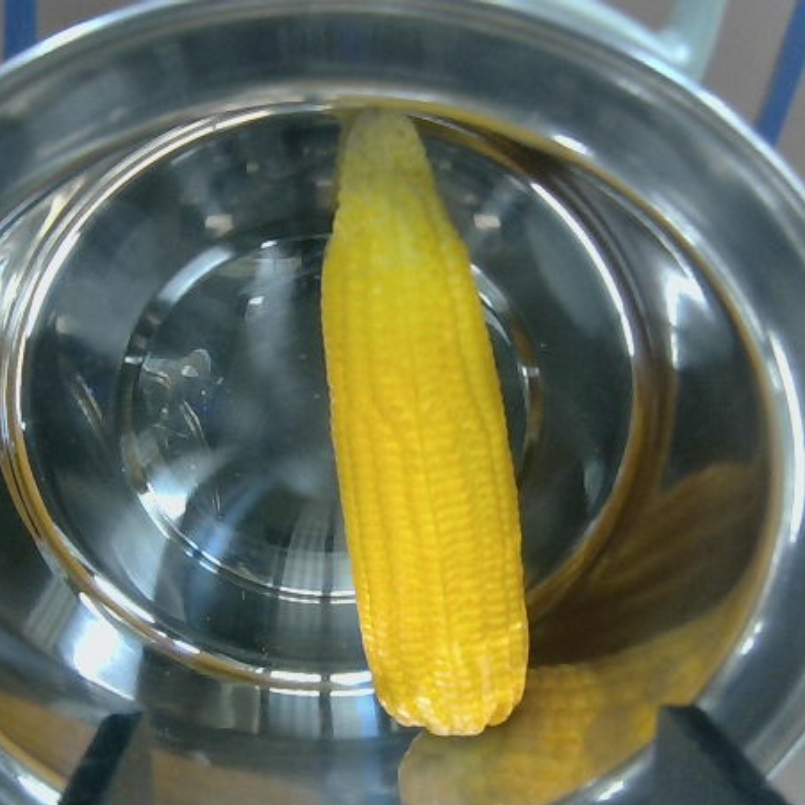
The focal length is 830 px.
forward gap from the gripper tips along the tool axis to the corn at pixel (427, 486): 6.2 centimetres
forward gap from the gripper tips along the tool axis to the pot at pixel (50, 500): 10.0 centimetres
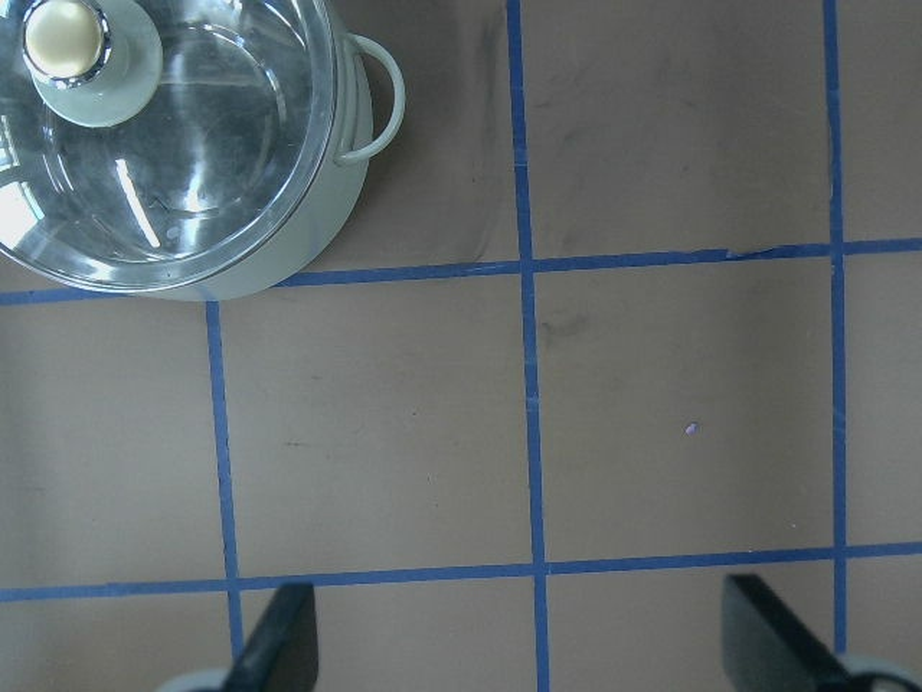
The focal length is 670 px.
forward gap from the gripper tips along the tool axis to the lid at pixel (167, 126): 29.6 centimetres
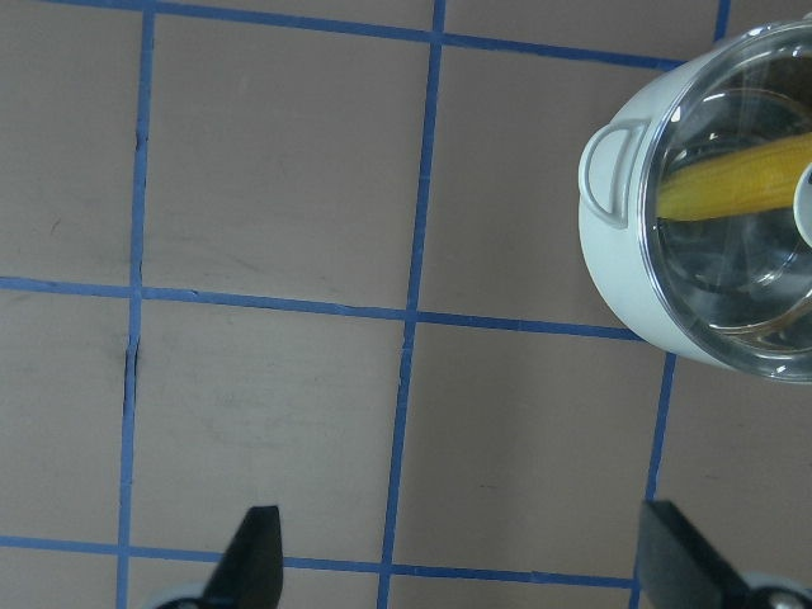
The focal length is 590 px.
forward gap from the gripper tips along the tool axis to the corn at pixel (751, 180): 28.4 centimetres
